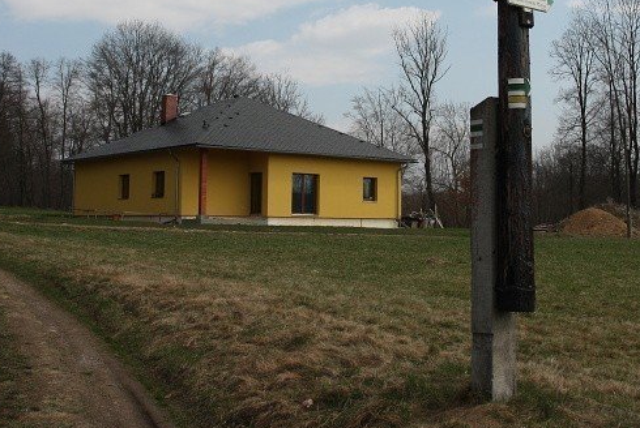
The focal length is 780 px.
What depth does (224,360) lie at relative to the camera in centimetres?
697

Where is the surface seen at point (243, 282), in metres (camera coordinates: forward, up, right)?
(11.32, -0.95, -1.07)

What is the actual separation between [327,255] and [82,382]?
10047 millimetres

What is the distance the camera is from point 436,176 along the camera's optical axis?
2153 inches

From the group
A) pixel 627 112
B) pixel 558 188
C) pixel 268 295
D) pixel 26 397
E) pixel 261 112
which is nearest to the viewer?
pixel 26 397

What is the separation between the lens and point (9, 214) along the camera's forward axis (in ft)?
113

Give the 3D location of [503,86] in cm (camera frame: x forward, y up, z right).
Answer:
(508, 84, 122)

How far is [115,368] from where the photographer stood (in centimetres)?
745

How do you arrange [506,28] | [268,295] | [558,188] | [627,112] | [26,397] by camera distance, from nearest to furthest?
[506,28] → [26,397] → [268,295] → [627,112] → [558,188]

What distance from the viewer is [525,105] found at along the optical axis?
5.02m

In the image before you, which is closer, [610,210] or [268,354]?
[268,354]

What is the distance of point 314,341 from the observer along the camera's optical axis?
7090mm

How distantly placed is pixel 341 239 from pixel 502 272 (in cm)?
1672

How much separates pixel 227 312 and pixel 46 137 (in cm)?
5583

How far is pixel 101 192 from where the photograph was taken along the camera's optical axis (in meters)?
33.8

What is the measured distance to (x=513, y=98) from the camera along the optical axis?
5.02 m

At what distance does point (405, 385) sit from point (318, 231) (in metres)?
20.0

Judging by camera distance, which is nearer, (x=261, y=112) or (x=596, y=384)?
(x=596, y=384)

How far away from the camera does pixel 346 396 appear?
569 centimetres

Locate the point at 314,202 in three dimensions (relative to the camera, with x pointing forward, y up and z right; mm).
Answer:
(30165, 463, -208)

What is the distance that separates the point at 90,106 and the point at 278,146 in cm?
3353

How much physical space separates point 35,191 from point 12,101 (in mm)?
7395

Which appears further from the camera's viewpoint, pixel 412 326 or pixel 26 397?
pixel 412 326
